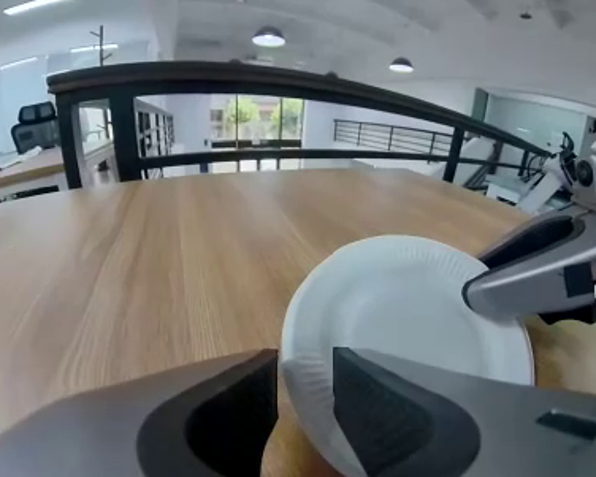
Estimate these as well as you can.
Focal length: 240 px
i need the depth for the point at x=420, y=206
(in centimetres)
41.9 cm
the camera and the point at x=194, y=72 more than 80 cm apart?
no
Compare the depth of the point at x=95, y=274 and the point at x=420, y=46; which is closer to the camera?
the point at x=95, y=274
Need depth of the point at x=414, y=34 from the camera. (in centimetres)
424.1 cm
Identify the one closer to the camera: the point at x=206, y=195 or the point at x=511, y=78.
the point at x=206, y=195
